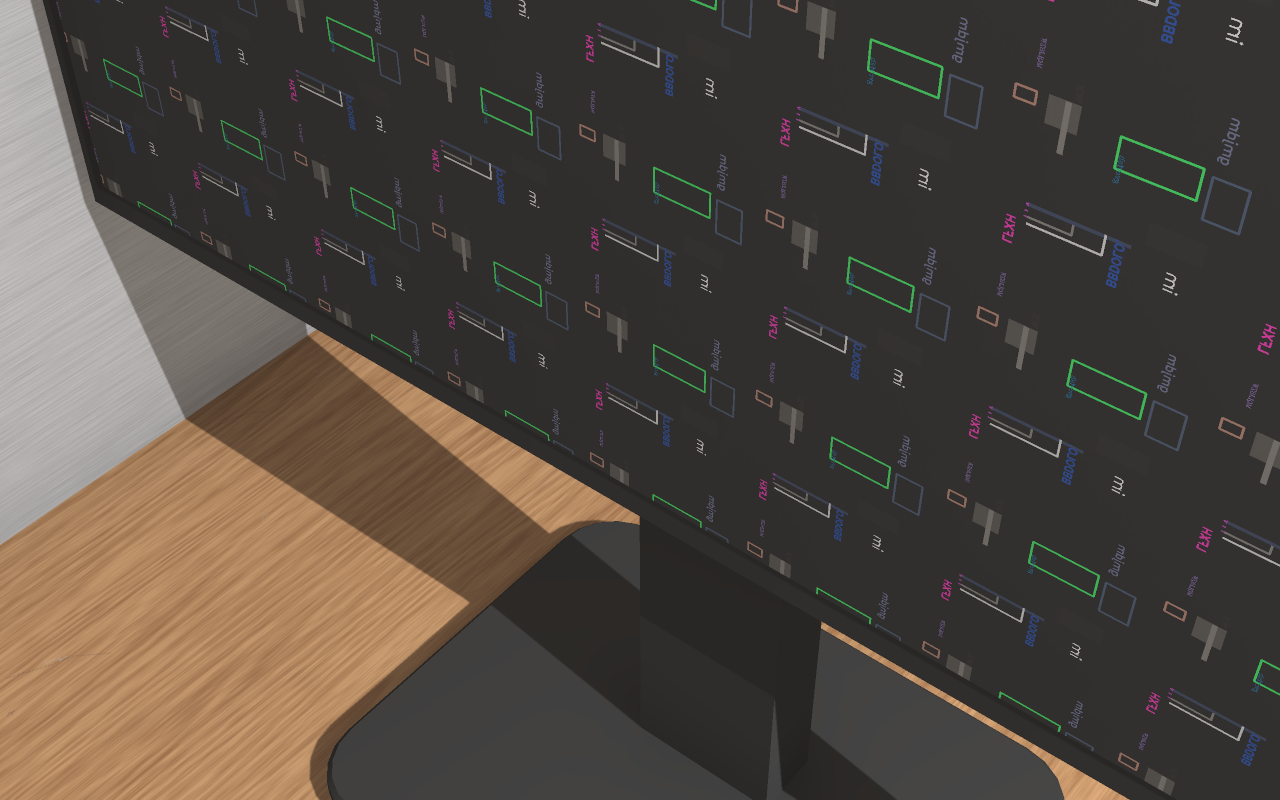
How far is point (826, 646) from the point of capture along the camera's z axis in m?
0.657

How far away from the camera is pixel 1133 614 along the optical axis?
42.3 centimetres

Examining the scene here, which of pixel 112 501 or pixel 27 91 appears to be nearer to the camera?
pixel 27 91

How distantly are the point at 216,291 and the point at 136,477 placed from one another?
3.34 inches

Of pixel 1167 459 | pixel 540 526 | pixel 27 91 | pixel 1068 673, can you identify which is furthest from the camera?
pixel 540 526

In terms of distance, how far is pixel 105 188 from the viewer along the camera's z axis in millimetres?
648

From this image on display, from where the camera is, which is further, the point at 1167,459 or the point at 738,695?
the point at 738,695

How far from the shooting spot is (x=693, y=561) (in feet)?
1.806

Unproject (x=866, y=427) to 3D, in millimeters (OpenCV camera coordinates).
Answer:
(58, 7, 448)

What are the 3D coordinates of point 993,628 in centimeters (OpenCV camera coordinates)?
(9.2, 6.0, 45.9)

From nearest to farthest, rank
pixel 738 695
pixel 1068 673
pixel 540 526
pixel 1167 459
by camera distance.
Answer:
pixel 1167 459
pixel 1068 673
pixel 738 695
pixel 540 526

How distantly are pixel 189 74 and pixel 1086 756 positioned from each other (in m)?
0.344

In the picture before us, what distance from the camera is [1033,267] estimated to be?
38.4cm

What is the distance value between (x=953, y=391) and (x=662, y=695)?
0.224m

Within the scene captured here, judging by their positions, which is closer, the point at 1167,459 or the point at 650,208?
the point at 1167,459

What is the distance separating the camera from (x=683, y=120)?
430 mm

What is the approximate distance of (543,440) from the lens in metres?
0.550

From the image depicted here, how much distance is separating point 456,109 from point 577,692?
0.245 m

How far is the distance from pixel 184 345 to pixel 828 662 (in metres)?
0.303

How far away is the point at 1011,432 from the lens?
41.6 cm

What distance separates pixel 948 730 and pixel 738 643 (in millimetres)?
112

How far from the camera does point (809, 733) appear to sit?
608 mm

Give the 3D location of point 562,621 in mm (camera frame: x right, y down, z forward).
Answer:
(-29, 84, 666)
